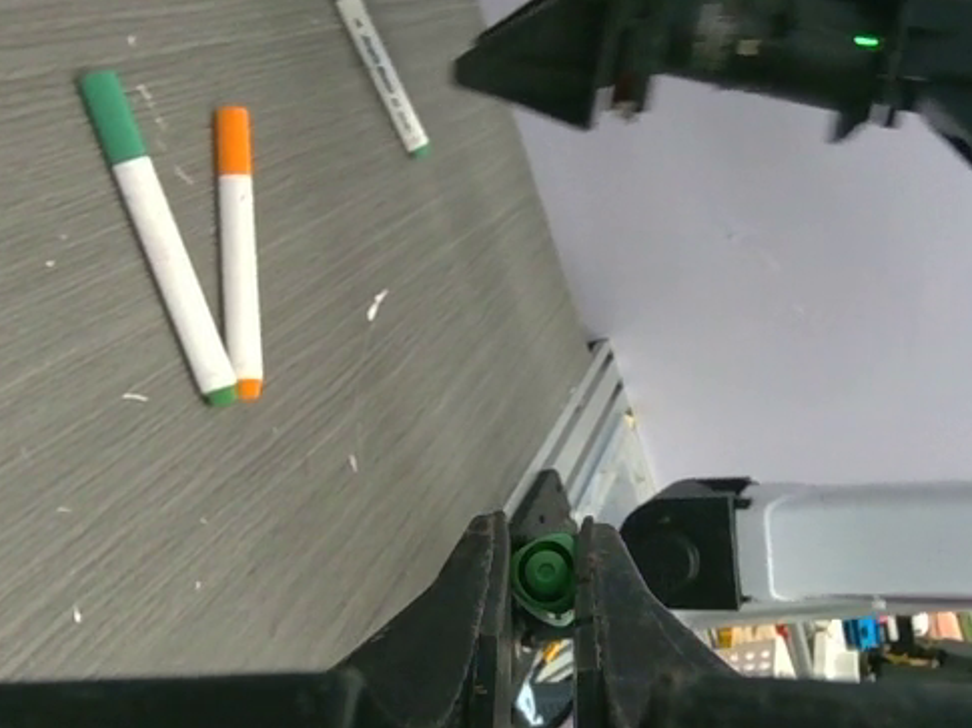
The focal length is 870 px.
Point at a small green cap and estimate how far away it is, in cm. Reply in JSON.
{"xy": [99, 85], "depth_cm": 29.7}
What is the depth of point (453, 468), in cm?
49.7
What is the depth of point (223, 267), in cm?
34.8
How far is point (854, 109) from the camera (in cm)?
42.6
